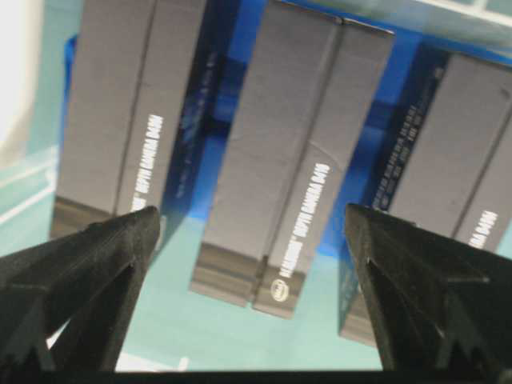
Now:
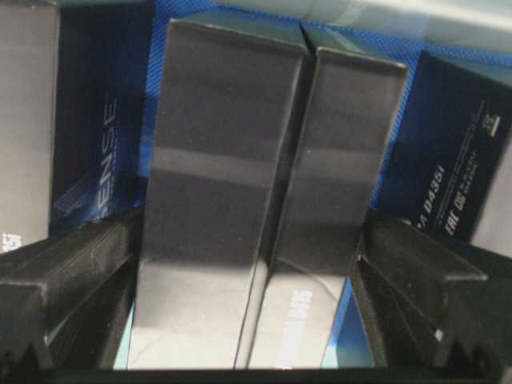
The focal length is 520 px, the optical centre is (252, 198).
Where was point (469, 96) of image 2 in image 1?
[430, 61]
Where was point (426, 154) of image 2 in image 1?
[407, 103]
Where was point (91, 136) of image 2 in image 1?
[201, 69]
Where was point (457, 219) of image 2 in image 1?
[414, 130]
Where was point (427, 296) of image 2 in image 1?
on the gripper
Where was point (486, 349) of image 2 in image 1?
on the gripper
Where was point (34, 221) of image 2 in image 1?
[170, 108]
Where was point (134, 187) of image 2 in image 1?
[209, 122]
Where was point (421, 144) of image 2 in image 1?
[406, 98]
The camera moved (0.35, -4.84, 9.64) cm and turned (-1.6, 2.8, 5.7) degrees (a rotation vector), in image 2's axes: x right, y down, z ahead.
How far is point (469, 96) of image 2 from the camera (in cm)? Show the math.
Same point in image 1: (430, 61)
Lens distortion: small
With the camera's turn undone = (430, 61) rotated by (1.6, -2.8, -5.7) degrees = (388, 32)
Parallax in x = 388 − 469 = -81 px
Pixels from centre = 388 − 252 = 136 px
Depth = (focal length × move right − pixels from centre × move ahead) / parallax = (520 × 0.35 − 136 × 9.64) / (-81) = (182 − 1311.04) / (-81) = -1129.04 / (-81) = 13.9 cm
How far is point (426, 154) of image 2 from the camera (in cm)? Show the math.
Same point in image 1: (407, 103)
Lens distortion: small
With the camera's turn undone = (407, 103) rotated by (1.6, -2.8, -5.7) degrees = (370, 76)
Parallax in y = 76 − 154 = -78 px
Pixels from centre = 76 − 198 = -122 px
Depth = (focal length × move down − pixels from centre × move ahead) / parallax = (520 × (-4.84) − (-122) × 9.64) / (-78) = (-2516.8 − (-1176.08)) / (-78) = -1340.72 / (-78) = 17.2 cm
